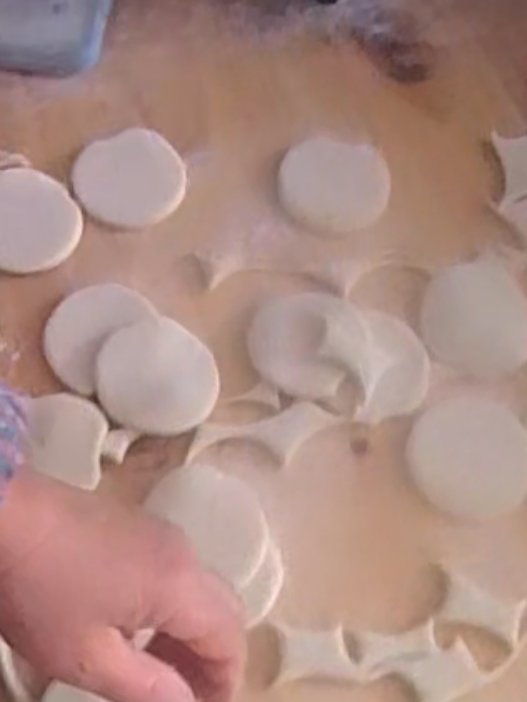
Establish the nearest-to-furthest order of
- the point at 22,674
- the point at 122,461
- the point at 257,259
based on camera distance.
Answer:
the point at 22,674 → the point at 122,461 → the point at 257,259

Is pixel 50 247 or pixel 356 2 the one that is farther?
pixel 356 2

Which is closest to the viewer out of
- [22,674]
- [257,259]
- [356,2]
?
[22,674]

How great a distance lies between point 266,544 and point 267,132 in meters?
0.287

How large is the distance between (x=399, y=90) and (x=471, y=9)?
0.095 m

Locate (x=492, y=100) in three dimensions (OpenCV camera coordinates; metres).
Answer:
(0.154, -0.168, 0.681)

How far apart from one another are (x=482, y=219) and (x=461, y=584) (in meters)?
0.233

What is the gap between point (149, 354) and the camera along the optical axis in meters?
0.553

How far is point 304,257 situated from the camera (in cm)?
60.5

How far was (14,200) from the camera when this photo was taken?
1.967ft

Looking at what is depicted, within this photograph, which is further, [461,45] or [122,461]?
[461,45]

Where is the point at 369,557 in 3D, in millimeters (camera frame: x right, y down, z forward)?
(57, 111, 528)

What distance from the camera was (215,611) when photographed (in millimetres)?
387

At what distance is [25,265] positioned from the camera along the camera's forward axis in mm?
588

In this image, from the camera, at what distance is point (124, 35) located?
680 millimetres

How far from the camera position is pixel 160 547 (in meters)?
0.383

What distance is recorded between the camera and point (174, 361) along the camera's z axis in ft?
1.811

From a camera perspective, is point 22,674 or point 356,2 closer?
point 22,674

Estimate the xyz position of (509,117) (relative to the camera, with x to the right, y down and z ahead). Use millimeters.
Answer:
(164, -156, 675)

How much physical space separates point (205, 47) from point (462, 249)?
23.4 cm

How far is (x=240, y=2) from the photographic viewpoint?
70.5cm

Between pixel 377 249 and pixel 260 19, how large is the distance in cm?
20.5

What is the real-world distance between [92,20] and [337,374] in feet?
0.986
